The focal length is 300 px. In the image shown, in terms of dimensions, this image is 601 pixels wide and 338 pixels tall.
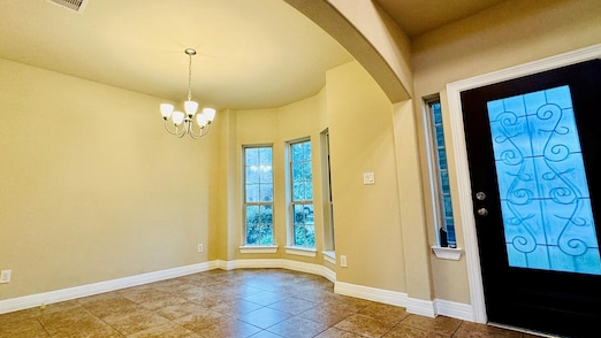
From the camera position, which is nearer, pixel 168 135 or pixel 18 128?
pixel 18 128

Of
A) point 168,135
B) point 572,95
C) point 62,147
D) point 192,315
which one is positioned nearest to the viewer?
point 572,95

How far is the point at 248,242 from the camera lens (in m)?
4.95

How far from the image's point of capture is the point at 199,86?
397 cm

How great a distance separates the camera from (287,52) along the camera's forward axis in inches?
125

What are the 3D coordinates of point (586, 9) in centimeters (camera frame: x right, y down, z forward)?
(199, -112, 221)

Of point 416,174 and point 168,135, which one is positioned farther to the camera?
point 168,135

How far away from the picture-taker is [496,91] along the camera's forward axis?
251 cm

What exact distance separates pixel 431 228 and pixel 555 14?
1.87 meters

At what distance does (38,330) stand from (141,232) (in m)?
1.60

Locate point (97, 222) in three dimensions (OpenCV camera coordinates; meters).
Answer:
(-2.50, 0.65, 3.56)

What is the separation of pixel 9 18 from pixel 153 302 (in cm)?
293

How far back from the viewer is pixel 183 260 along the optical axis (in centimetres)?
440

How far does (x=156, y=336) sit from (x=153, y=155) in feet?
8.42

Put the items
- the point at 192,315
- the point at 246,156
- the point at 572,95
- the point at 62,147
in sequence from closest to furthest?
the point at 572,95 < the point at 192,315 < the point at 62,147 < the point at 246,156

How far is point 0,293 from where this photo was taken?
2846mm

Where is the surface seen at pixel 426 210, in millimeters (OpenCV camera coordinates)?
(1119, 371, 2791)

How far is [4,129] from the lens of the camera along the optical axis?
115 inches

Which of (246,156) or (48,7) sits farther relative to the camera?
(246,156)

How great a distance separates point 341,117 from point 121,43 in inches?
95.5

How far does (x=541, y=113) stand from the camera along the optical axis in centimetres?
234

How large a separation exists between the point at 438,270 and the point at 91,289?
377 centimetres

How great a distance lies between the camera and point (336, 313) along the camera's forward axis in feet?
9.11
